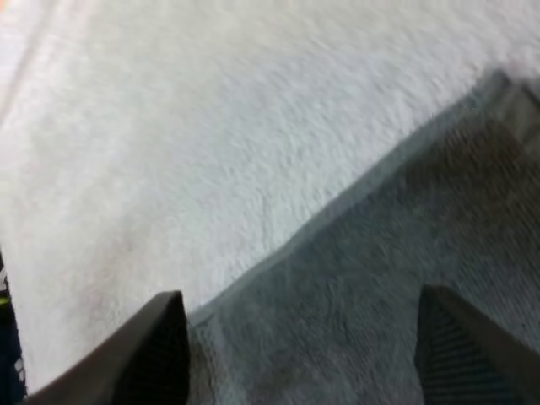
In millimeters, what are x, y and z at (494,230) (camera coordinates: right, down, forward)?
(84, 8, 199)

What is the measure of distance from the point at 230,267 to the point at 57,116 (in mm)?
298

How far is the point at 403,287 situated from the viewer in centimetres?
23.1

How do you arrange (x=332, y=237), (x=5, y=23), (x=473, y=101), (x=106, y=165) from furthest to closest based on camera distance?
(x=5, y=23) > (x=106, y=165) > (x=332, y=237) > (x=473, y=101)

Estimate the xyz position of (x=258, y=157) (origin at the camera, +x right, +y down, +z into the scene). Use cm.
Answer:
(-1.0, -3.1, 30.4)

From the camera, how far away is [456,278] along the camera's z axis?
0.693ft

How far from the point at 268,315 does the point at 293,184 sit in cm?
8.0

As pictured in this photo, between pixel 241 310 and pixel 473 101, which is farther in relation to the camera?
pixel 241 310

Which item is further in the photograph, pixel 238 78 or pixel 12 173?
pixel 12 173

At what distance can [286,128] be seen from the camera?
28.4cm

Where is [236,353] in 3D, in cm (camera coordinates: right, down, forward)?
(-2.5, 9.2, 33.0)

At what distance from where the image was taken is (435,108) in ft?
0.707

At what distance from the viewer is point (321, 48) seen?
26.1 centimetres

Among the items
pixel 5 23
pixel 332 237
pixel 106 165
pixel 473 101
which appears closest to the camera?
pixel 473 101

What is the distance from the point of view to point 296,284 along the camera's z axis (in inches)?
11.18

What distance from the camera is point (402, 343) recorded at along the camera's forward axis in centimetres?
23.4

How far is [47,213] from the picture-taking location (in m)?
0.558

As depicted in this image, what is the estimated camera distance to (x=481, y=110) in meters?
0.201

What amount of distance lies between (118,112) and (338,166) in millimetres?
243

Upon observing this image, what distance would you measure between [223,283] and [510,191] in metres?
0.197

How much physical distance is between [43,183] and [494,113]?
1.622ft

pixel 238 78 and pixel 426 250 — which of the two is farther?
pixel 238 78

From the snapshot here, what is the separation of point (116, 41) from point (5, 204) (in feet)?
1.100
